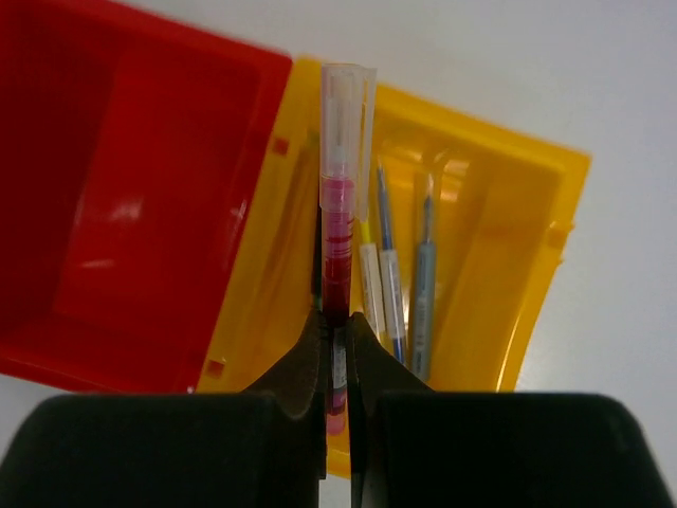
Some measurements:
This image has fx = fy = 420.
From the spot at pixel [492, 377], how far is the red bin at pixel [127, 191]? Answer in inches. Estimated: 8.2 in.
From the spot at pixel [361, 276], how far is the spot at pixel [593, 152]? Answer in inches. Estimated: 5.9 in.
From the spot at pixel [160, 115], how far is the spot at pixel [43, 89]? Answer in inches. Estimated: 2.2 in.
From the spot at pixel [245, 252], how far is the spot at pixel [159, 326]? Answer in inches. Estimated: 4.4 in.
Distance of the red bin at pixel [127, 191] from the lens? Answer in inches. I'd estimate 9.0 in.
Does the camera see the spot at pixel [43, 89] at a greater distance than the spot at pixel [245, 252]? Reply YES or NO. YES.
